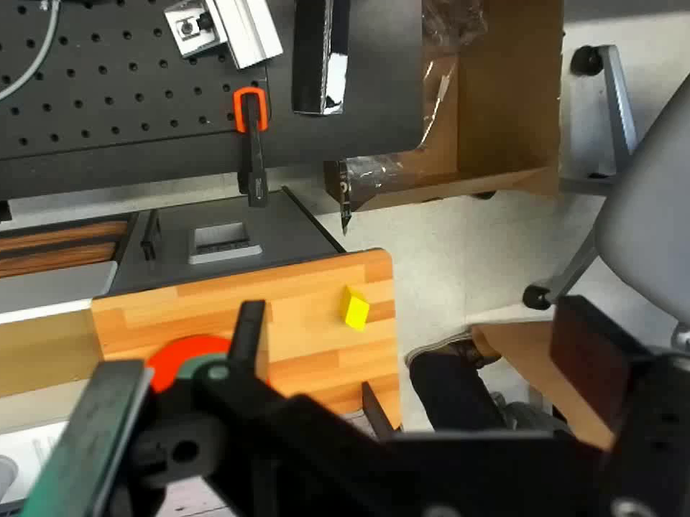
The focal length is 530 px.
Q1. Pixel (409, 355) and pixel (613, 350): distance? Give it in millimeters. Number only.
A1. 1435

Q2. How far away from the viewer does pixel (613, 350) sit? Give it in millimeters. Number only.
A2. 132

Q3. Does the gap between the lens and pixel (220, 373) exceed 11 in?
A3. No.

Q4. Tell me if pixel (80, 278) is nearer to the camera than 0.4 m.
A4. No.

